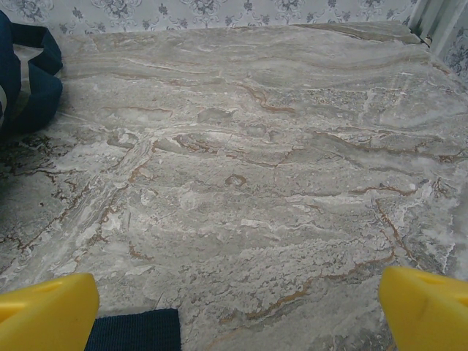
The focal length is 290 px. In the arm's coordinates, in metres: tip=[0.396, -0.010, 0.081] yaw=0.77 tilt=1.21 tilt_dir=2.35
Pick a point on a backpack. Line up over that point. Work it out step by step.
Backpack: pixel (41, 107)
Going straight down, the gripper lands at: (239, 335)
Offset right in the picture ≈ -0.162 m
Offset up in the picture ≈ 0.162 m
Picture right, in the arm's axes = (cos(yaw), sin(yaw)) = (cos(0.77), sin(0.77)) = (0.718, 0.696)
Picture up, in the arm's axes = (-sin(yaw), cos(yaw)) = (-0.696, 0.718)
Move = offset right * picture right + offset up * picture up = -0.162 * (0.718, 0.696) + 0.162 * (-0.696, 0.718) = (-0.229, 0.004) m
New position = tip + move = (0.396, -0.010) + (-0.229, 0.004) = (0.167, -0.006) m
Length of the move = sqrt((-0.229)^2 + 0.004^2) = 0.229 m
Lined up before the move (within 0.02 m)? 0.229 >= 0.02, so no
